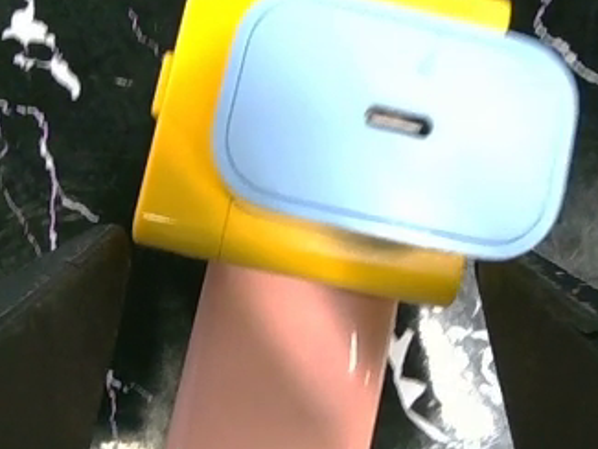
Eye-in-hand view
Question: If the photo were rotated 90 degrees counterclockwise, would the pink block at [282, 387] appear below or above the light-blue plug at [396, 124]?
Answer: below

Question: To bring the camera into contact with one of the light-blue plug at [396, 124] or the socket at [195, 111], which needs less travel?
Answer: the light-blue plug

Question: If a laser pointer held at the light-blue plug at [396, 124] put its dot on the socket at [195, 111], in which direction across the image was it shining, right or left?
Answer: left

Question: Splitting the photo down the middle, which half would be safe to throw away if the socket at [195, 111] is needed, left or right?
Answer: right

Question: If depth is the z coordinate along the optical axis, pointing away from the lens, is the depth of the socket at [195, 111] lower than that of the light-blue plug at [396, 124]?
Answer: no

